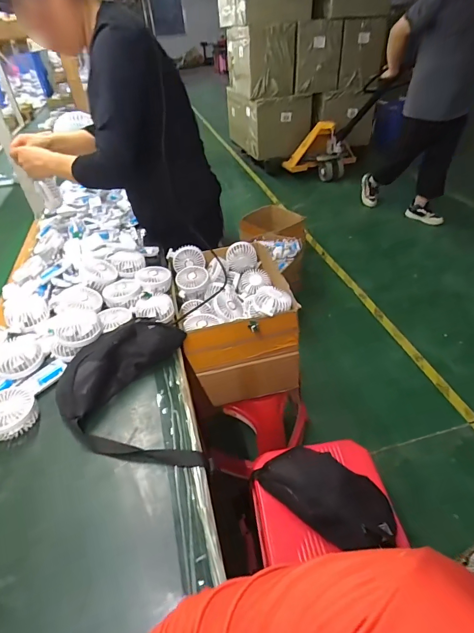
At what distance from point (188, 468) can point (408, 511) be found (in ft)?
3.367

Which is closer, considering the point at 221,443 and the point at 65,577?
the point at 65,577

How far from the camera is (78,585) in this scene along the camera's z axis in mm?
469

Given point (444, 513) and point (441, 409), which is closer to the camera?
point (444, 513)

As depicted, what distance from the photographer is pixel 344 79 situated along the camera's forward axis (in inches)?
93.01

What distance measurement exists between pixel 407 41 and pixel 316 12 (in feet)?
2.573

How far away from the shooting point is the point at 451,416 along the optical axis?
1.400 meters

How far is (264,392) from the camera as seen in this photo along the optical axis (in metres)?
0.891

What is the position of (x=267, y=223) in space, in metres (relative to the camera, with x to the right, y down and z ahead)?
(0.168, -0.519, 2.024)

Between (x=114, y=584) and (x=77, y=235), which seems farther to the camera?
(x=77, y=235)

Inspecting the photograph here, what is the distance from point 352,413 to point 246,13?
240.8 cm

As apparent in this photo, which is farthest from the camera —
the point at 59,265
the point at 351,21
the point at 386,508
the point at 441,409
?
the point at 351,21

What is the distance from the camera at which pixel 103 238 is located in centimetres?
98.8

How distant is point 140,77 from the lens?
0.776m

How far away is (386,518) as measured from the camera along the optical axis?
0.692 meters

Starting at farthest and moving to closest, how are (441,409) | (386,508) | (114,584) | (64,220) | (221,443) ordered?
1. (441,409)
2. (221,443)
3. (64,220)
4. (386,508)
5. (114,584)

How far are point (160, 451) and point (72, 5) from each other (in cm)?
92.3

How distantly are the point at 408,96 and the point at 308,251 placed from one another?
0.871 metres

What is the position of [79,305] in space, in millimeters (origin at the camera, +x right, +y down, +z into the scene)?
(-345, -24, 798)

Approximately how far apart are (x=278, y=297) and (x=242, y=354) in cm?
15.1

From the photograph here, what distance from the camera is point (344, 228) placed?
213.2 cm

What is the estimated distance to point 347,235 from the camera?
2.133m

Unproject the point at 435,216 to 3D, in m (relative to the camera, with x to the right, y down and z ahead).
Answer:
(1.118, -0.564, 2.049)
